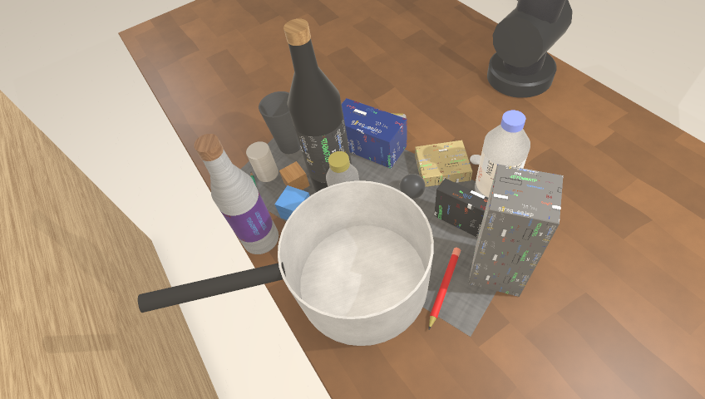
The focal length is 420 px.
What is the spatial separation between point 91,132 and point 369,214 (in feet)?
6.581

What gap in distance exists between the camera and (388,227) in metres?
0.666

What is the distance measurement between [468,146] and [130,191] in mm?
1613

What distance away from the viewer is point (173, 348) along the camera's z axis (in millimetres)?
1176

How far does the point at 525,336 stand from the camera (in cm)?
56.0

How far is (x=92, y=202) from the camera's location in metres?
1.248

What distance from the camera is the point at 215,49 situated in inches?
40.25

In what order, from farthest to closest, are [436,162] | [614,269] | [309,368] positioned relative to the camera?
[309,368] → [436,162] → [614,269]

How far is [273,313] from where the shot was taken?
1453 mm

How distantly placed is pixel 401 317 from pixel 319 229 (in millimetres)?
195

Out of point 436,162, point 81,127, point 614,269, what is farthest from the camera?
point 81,127

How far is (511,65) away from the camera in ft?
2.549

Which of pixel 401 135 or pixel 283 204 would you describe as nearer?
pixel 283 204

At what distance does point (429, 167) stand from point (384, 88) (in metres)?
0.251

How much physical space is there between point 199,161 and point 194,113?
14.3cm

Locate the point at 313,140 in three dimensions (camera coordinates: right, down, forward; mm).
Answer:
(-58, -86, 614)

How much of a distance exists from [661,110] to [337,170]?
1.817 meters

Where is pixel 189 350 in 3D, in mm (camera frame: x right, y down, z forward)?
(-508, 470, 1309)

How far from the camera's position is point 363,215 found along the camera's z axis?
0.659 m

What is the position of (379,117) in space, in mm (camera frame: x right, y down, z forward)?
(47, -141, 726)

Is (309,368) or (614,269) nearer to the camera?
(614,269)

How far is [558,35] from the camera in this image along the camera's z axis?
0.736 m
